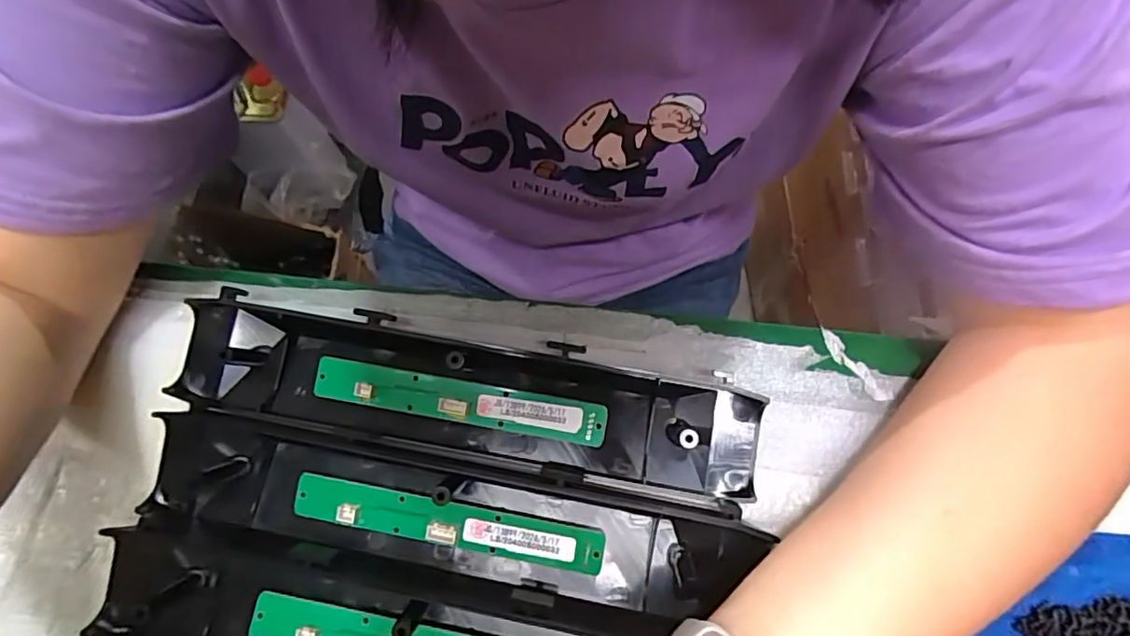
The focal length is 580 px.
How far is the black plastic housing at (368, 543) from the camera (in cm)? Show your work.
Opposite edges: (113, 539), (777, 539)
Actual span ≈ 29.6 cm
Span in the image = 777 − 113 = 664 px
Depth = focal length × actual span ÷ span in the image = 580 × 29.6 ÷ 664 = 25.9 cm
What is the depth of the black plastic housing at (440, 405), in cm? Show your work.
Opposite edges: (188, 340), (759, 443)
Actual span ≈ 27.9 cm
Span in the image = √((759 − 188)² + (443 − 340)²) = 580 px
Depth = focal length × actual span ÷ span in the image = 580 × 27.9 ÷ 580 = 27.9 cm
